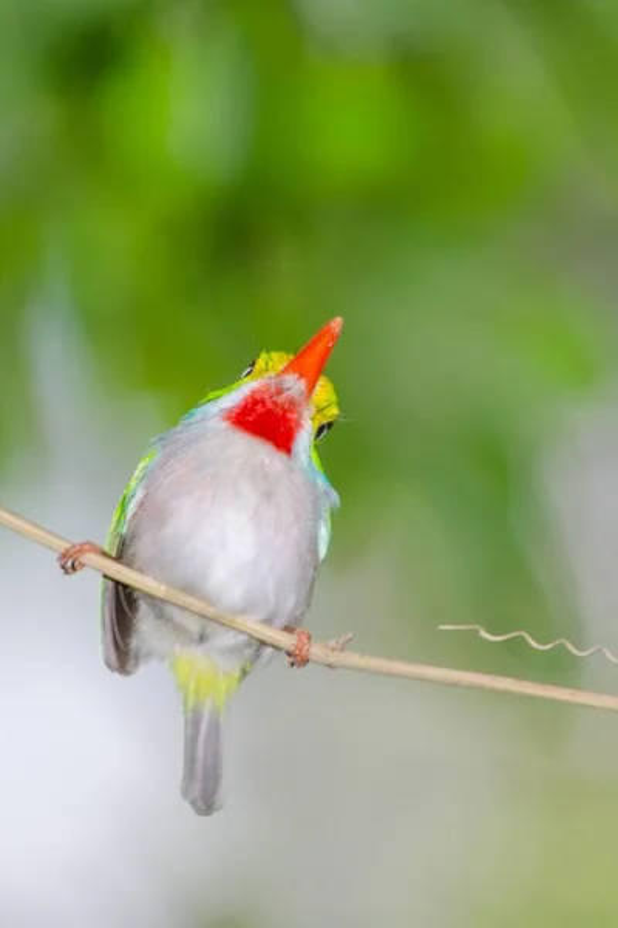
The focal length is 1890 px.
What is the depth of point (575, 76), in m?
0.272
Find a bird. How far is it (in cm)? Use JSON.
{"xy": [226, 540], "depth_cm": 36.5}
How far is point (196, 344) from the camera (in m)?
0.289
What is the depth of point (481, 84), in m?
0.282
